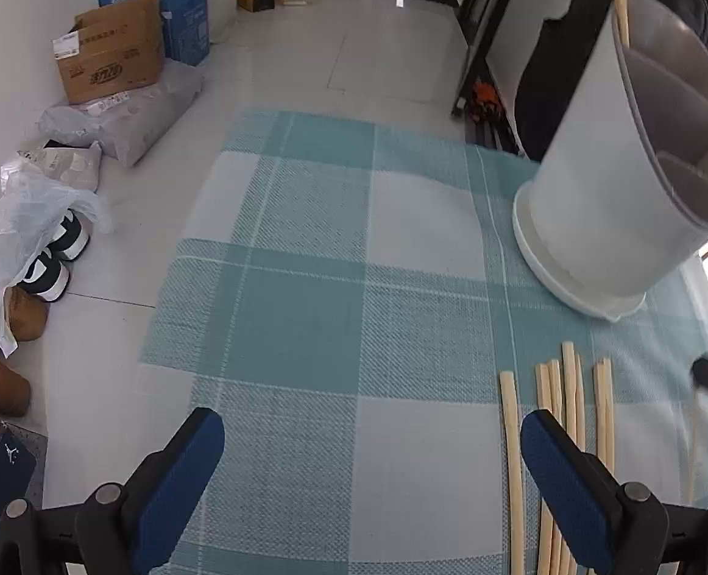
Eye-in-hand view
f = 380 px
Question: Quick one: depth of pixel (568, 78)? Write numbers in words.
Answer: Forty-one centimetres.

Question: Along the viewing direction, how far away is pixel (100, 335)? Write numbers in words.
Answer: Fifty-seven centimetres.

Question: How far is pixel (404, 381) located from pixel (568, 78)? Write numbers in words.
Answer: Fifty centimetres.

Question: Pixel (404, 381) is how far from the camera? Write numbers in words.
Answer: Seventeen centimetres.

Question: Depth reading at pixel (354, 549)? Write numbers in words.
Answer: Thirteen centimetres.

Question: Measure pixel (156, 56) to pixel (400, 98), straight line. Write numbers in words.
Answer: Seventy-two centimetres.

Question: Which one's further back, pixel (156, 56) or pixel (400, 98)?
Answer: Pixel (400, 98).

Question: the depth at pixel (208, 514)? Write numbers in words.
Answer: Thirteen centimetres.

